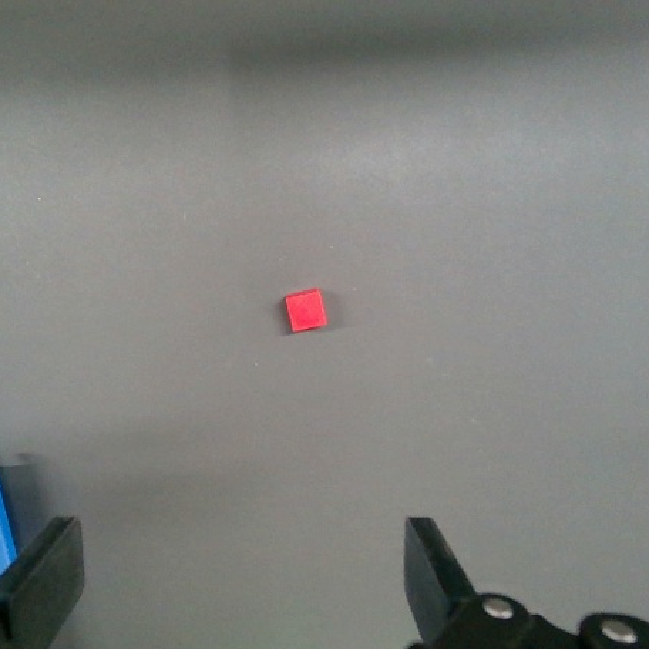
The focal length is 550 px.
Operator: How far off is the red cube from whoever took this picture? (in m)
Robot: 0.570
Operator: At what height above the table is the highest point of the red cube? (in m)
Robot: 0.028
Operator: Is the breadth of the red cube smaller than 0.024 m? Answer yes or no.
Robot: No
